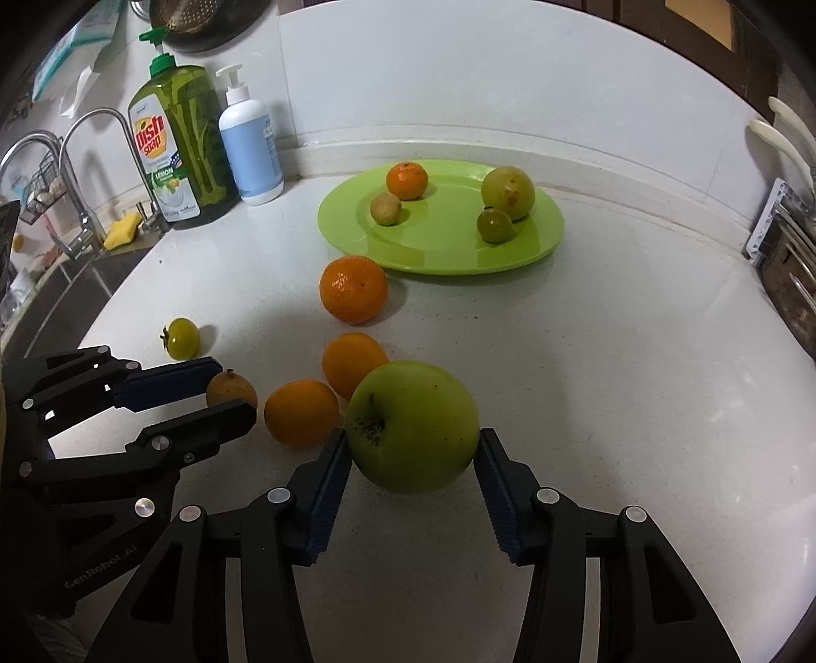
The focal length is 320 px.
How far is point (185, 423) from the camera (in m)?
0.093
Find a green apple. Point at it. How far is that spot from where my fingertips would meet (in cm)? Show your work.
Where the fingertips would meet: pixel (414, 437), depth ≈ 12.9 cm
Green apple: pixel (412, 426), depth ≈ 9.6 cm
Forward = object depth − fingertip depth = 9.6 − 12.9 = -3.3 cm
Right of the fingertips ≈ -0.1 cm
Down from the fingertips ≈ -1.3 cm
Total distance = √(forward² + right² + down²) = √((-3.3)² + (-0.1)² + (-1.3)²) = 3.5 cm
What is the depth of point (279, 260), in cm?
24.6
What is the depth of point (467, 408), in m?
0.105
